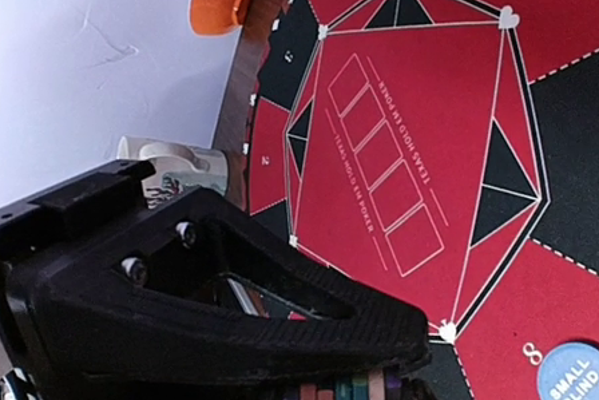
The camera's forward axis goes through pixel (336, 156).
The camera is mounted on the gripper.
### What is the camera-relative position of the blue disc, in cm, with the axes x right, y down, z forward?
(12.8, 12.0, 19.6)

